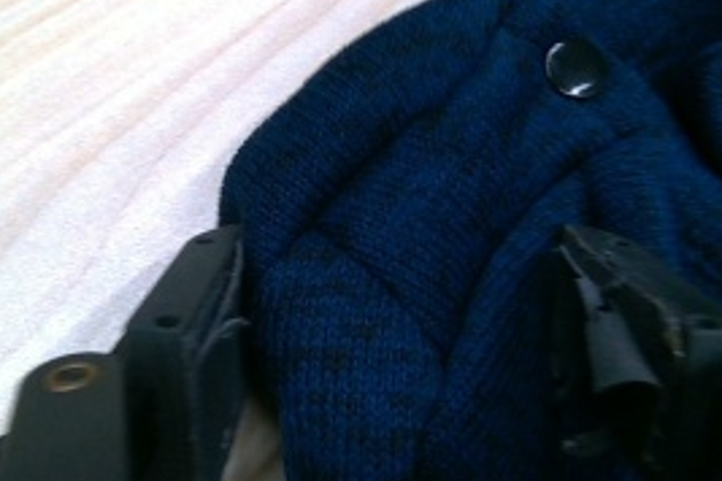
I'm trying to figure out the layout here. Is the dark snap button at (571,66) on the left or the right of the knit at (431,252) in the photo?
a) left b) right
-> b) right
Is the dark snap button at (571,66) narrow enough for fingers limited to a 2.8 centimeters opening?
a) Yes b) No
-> a) Yes
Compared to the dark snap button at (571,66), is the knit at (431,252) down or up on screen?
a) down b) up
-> a) down
